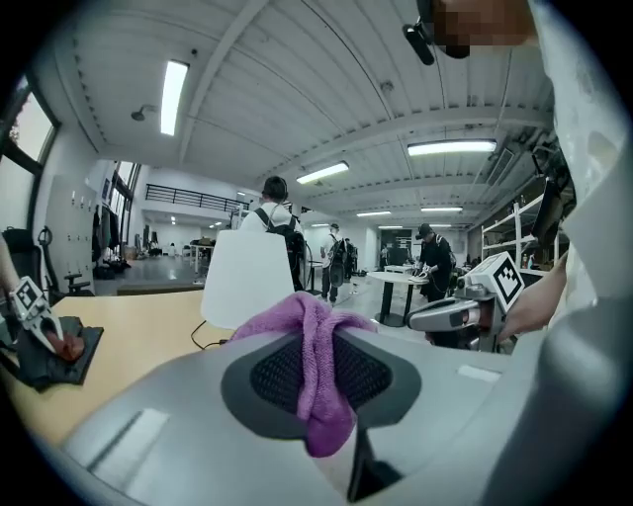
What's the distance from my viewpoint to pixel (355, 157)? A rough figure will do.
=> The camera is 2.54 m from pixel (355, 157).
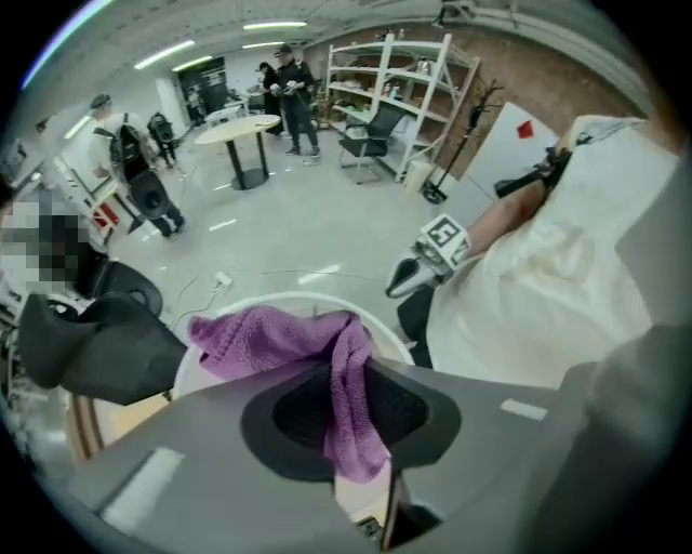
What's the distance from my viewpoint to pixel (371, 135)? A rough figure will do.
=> The camera is 1.67 m from pixel (371, 135).
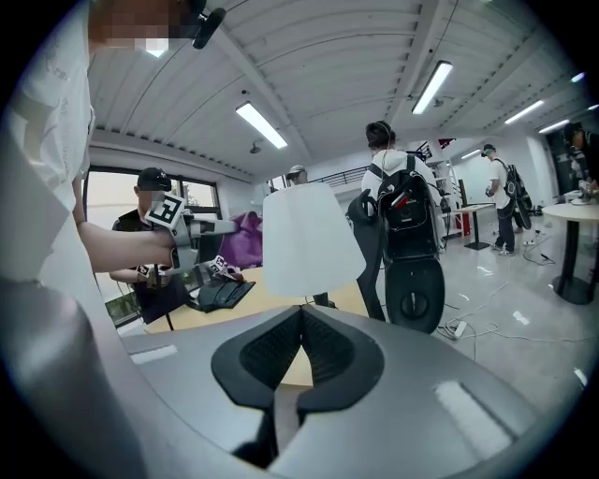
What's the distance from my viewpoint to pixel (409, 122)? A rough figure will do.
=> The camera is 2.26 m from pixel (409, 122).
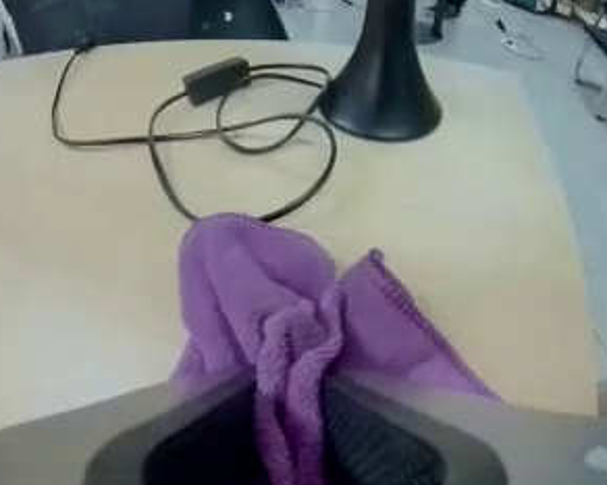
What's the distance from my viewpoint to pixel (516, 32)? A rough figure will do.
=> The camera is 2.18 m from pixel (516, 32).
